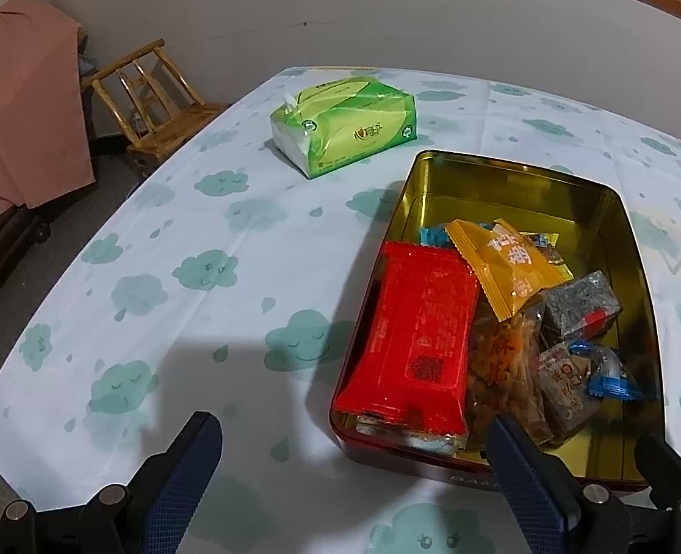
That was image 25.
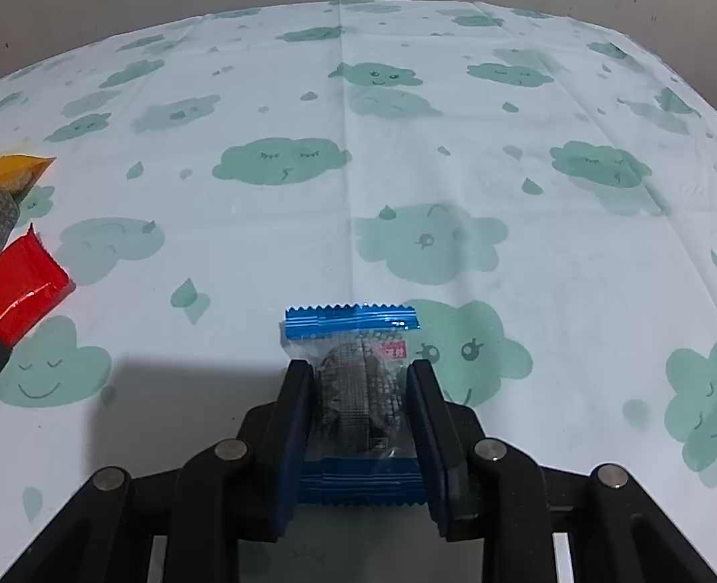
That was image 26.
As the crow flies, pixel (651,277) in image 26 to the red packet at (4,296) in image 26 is 0.297 meters.
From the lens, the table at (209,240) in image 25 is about 0.328 meters away.
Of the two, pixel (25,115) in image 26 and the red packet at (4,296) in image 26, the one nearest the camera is the red packet at (4,296) in image 26.
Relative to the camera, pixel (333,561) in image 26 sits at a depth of 0.098 meters.
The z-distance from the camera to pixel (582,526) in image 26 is 0.064 meters.
